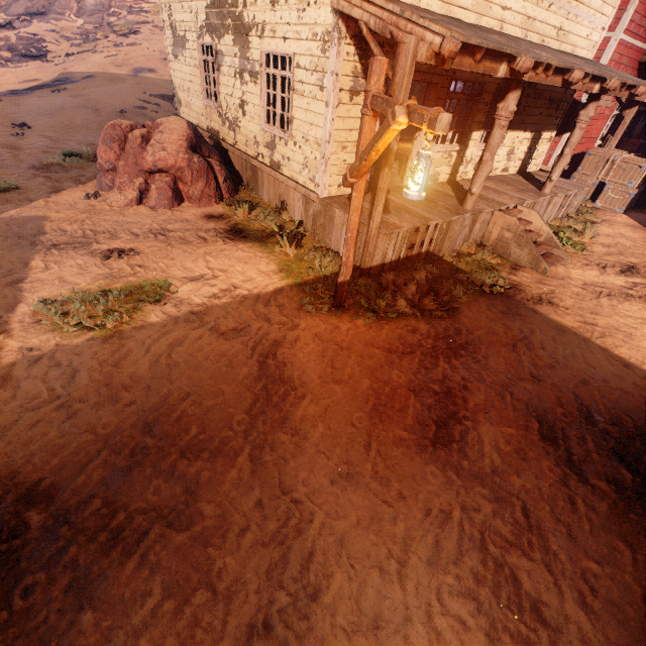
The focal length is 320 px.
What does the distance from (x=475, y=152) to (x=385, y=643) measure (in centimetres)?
1086

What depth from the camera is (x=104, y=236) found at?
22.0 feet

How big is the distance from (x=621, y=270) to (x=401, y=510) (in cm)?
917

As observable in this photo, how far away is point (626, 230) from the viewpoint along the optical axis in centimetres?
1088

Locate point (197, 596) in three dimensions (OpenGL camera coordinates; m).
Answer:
(-0.96, -2.10, -2.48)

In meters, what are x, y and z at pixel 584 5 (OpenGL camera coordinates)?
(6.96, 8.44, -8.59)

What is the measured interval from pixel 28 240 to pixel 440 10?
29.9ft

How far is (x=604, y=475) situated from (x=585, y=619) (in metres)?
1.63

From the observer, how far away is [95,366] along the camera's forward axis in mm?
4059

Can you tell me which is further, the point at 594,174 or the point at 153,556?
the point at 594,174

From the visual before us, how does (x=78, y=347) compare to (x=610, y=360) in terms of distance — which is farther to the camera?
(x=610, y=360)

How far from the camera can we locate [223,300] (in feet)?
17.9

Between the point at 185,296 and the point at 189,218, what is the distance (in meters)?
3.34

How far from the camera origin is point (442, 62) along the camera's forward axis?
4426 mm

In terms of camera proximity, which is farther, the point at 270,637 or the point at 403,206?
the point at 403,206

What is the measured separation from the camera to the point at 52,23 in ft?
72.0

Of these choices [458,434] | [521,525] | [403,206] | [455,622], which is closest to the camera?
[455,622]

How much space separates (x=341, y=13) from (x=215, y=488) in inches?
277

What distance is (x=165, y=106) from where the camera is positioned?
16.8 meters

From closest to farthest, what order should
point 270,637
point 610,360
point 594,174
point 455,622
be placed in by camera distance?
point 270,637 → point 455,622 → point 610,360 → point 594,174

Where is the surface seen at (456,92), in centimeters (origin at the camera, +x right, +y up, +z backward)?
(561, 967, -1355)

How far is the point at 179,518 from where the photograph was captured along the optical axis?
2.88 m

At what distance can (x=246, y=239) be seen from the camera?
729 centimetres
